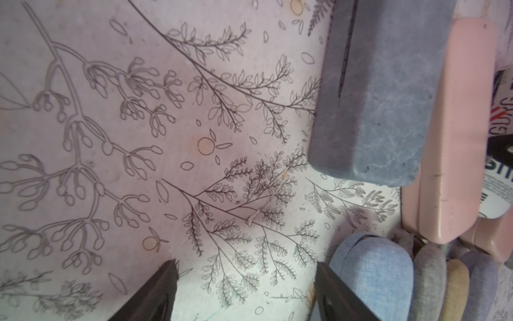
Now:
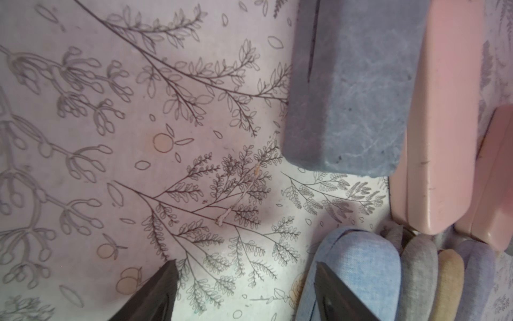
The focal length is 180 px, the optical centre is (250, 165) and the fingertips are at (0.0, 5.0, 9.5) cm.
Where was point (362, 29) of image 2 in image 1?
[393, 53]
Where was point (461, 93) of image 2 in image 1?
[474, 111]
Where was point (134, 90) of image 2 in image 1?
[185, 98]
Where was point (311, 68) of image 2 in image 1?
[342, 84]
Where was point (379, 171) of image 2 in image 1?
[400, 181]
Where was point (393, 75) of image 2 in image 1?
[417, 94]
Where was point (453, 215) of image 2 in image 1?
[462, 226]
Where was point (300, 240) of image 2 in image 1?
[318, 243]
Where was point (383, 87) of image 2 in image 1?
[407, 105]
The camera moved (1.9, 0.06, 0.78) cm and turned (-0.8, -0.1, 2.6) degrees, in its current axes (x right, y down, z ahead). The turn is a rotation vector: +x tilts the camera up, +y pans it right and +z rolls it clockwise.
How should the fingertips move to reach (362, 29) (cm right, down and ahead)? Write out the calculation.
Match in image 1: (393, 53)
Lens distortion: small
Corrected for the turn = (393, 53) rotated by (0.8, 0.1, -2.6) degrees = (389, 43)
Parallax in x = 389 - 362 = 27 px
Pixels from centre = 389 - 250 = 139 px
Depth = (focal length * move right - pixels from centre * move ahead) / parallax = (180 * 1.9 - 139 * 0.78) / 27 = (342 - 108.42) / 27 = 233.58 / 27 = 8.7 cm
Right of the camera ~ 5.4 cm
Down from the camera ~ -6.1 cm
Offset = (right, down, depth) - fingertips = (5.4, -6.1, 8.7) - (0.0, 5.0, 9.5) = (5.4, -11.1, -0.8) cm
If I closed now, would that point be between the fingertips? no
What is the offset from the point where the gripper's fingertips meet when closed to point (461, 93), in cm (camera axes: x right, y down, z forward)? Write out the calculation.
Match in image 1: (474, 111)
Lens distortion: small
Corrected for the turn = (474, 111) rotated by (0.8, 0.1, -2.6) degrees = (473, 98)
Parallax in x = 473 - 461 = 12 px
Pixels from centre = 473 - 250 = 223 px
Depth = (focal length * move right - pixels from centre * move ahead) / parallax = (180 * 1.9 - 223 * 0.78) / 12 = (342 - 173.94) / 12 = 168.06 / 12 = 14.0 cm
Right of the camera ~ 16.5 cm
Down from the camera ~ -5.3 cm
Offset = (right, down, depth) - fingertips = (16.5, -5.3, 14.0) - (0.0, 5.0, 9.5) = (16.5, -10.3, 4.5) cm
If I closed now, would that point be between the fingertips? no
